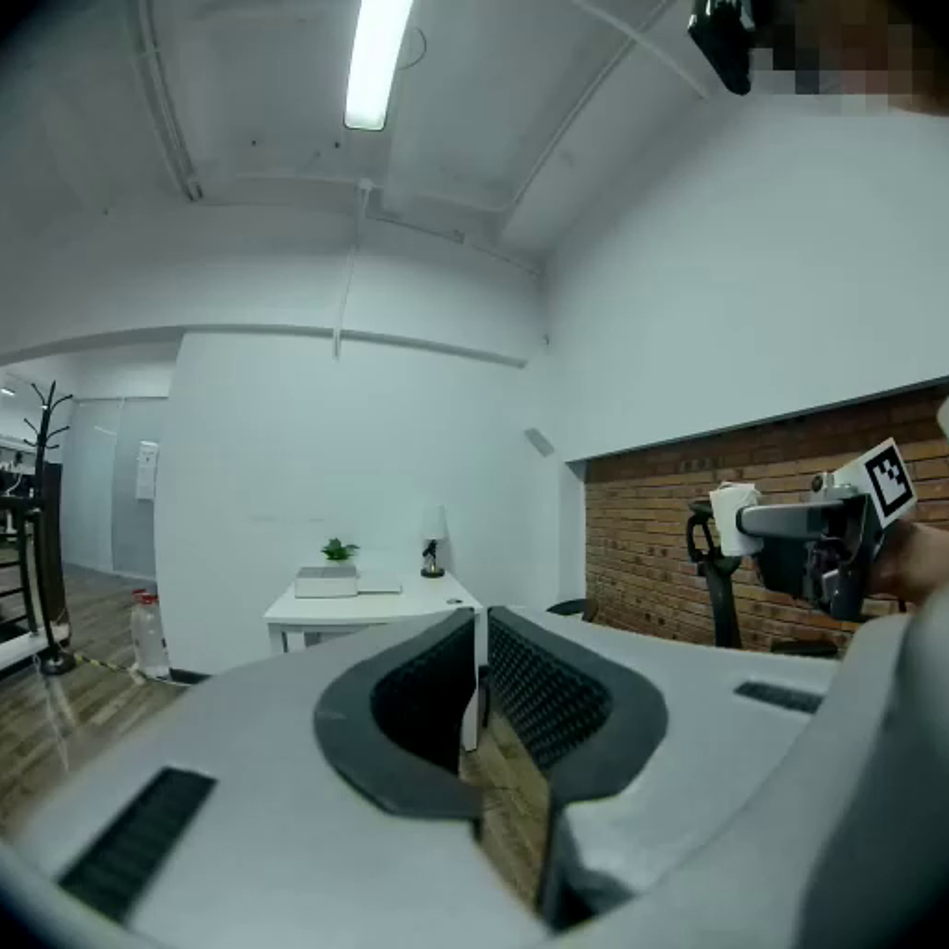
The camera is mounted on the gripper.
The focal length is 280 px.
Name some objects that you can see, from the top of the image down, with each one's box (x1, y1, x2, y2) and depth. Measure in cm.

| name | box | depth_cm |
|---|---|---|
| white table lamp | [421, 506, 447, 578] | 149.1 |
| green potted plant | [321, 538, 360, 563] | 132.2 |
| white box | [295, 563, 358, 599] | 103.9 |
| white box | [358, 571, 402, 595] | 118.7 |
| black chair | [547, 599, 599, 623] | 130.4 |

